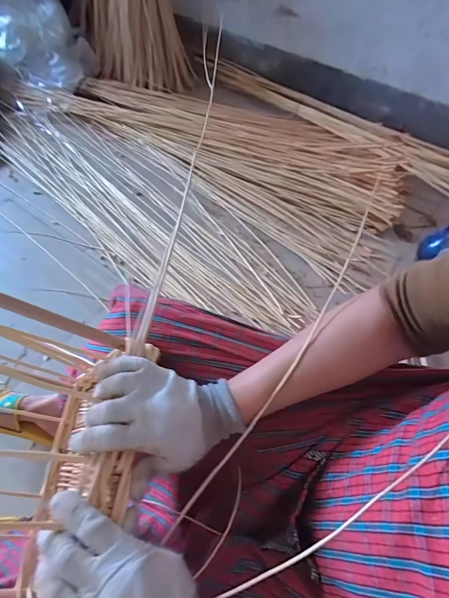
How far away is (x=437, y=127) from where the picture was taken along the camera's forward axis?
1257 millimetres

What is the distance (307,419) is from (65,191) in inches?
43.44

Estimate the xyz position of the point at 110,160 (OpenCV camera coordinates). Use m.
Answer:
(-0.414, -0.497, 1.244)

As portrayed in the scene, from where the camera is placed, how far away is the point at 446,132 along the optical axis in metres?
1.248

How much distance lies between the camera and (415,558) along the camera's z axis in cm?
23.7

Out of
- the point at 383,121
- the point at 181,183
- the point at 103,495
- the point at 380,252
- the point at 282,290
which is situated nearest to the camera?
the point at 103,495

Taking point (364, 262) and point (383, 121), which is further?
point (383, 121)

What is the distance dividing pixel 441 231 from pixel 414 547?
0.945 m

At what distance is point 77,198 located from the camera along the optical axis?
1.135 metres

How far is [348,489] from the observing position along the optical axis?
1.035 feet

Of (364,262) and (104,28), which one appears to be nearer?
(364,262)

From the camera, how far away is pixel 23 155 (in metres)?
1.211

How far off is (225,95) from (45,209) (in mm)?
905

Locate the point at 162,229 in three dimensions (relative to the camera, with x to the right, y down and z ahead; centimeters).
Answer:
(-19.8, -21.6, 107.0)

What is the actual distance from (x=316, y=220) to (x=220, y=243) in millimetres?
335

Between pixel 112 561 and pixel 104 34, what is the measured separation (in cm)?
178.9

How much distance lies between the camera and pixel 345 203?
3.718 ft

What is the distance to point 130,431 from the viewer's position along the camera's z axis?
29.4 centimetres

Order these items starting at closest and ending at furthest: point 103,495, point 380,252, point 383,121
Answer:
point 103,495
point 380,252
point 383,121

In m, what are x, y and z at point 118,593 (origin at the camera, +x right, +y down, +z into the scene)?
(-0.078, 0.219, 0.222)

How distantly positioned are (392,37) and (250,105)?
1.779ft

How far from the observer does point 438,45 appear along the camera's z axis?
3.567 feet

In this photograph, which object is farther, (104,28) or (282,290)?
(104,28)
